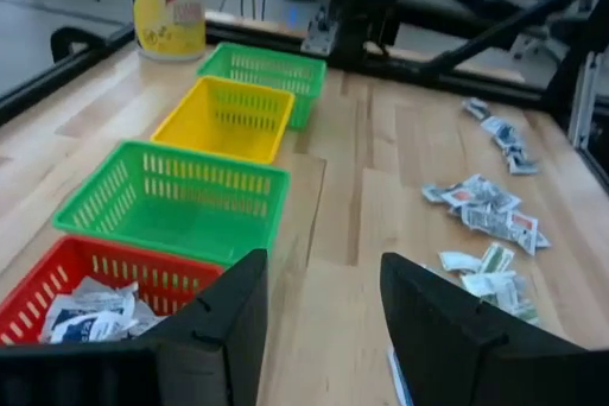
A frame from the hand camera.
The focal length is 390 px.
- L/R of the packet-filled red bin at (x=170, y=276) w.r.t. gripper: left
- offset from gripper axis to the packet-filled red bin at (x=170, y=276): 9.3 centimetres left, 7.8 centimetres down
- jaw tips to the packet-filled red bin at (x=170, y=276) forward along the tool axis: 12.5 centimetres
